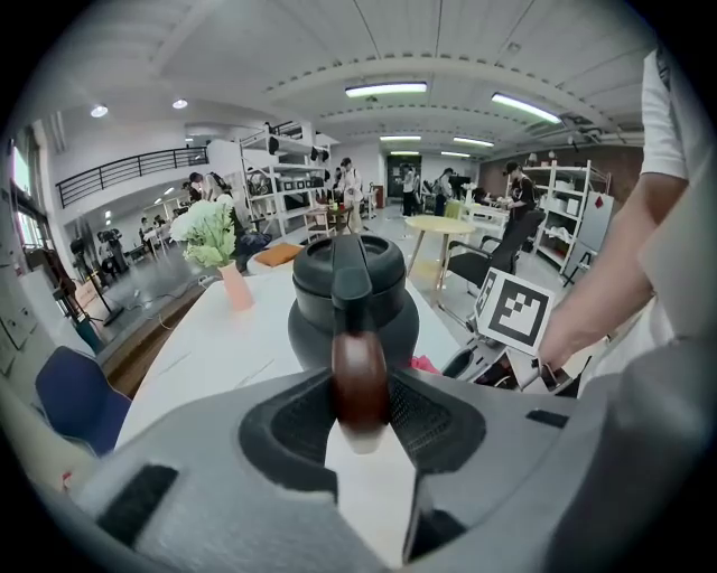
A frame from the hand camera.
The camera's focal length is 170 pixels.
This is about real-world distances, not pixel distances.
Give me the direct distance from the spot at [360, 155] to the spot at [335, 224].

Approximately 3.74 metres

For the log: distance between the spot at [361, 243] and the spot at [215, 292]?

Approximately 0.61 metres

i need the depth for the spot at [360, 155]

Approximately 4.69 metres

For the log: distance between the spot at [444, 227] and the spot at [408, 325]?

Approximately 1.37 metres

